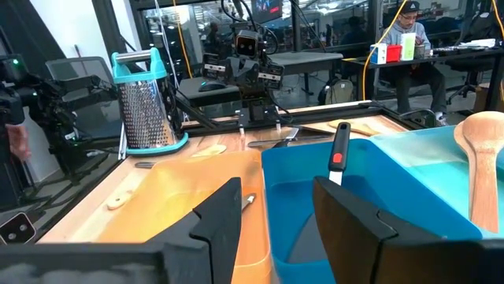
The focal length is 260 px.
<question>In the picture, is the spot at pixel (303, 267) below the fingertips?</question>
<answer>yes</answer>
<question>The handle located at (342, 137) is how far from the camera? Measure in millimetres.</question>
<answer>roughly 428 mm</answer>
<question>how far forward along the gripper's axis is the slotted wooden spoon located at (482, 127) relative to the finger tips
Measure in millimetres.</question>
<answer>roughly 251 mm</answer>
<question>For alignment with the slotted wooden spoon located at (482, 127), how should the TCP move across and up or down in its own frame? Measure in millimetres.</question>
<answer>right: 310 mm / down: 50 mm</answer>
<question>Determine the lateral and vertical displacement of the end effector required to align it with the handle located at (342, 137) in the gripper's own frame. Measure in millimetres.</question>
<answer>right: 132 mm / down: 86 mm</answer>
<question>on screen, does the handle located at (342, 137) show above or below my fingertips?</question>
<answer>above</answer>
